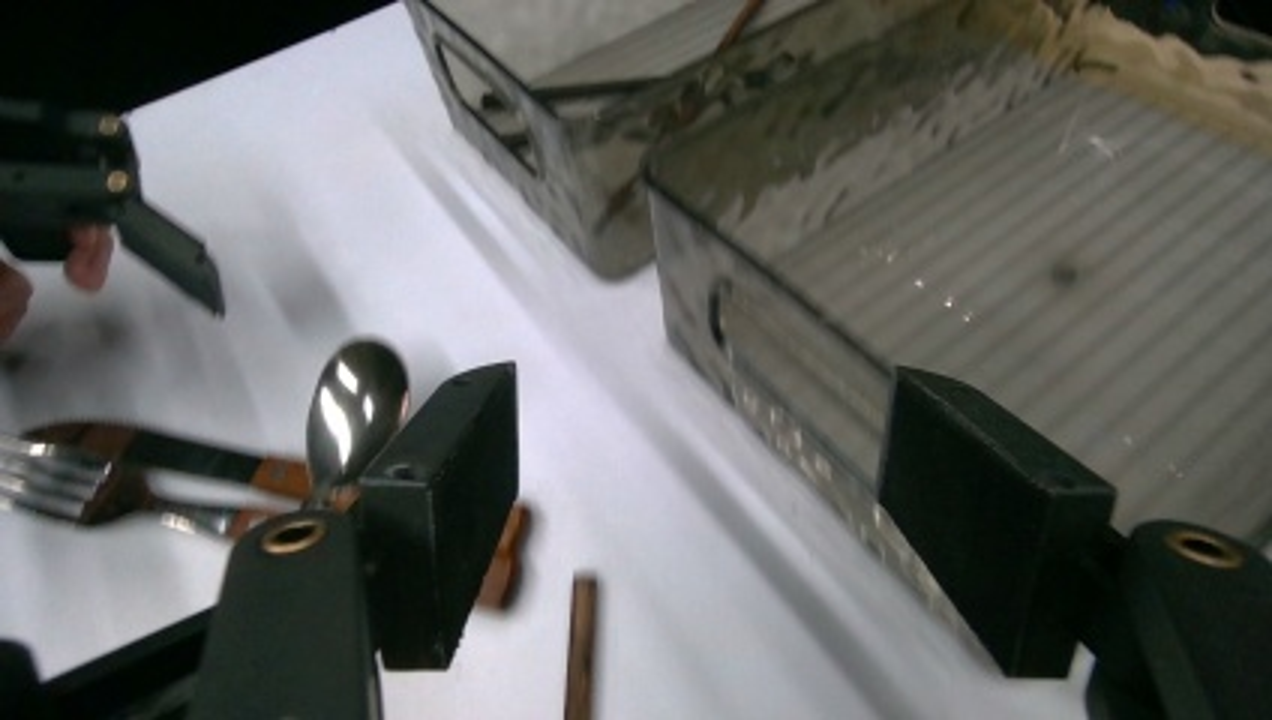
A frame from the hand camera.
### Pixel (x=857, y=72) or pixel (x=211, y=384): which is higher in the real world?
pixel (x=857, y=72)

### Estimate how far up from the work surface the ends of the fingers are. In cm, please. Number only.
10

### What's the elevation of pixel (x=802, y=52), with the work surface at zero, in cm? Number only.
6

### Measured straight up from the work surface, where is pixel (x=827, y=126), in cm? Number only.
5

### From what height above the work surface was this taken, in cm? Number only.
19

